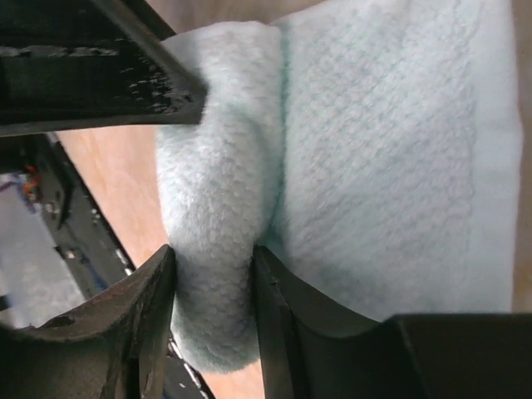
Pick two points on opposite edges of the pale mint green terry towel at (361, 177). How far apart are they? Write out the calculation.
True span ≈ 10.9 cm
Endpoints: (160, 195), (519, 164)
Span in pixels = √((519 − 160)² + (195 − 164)²) = 360 px
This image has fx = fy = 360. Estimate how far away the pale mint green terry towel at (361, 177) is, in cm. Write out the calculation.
Distance = focal length × true span / span in pixels = 360 × 10.9 / 360 = 10.9 cm
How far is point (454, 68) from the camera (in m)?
0.09
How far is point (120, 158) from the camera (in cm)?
25.4
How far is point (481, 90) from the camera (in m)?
0.09
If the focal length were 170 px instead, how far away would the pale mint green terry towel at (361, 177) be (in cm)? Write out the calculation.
Distance = focal length × true span / span in pixels = 170 × 10.9 / 360 = 5.1 cm
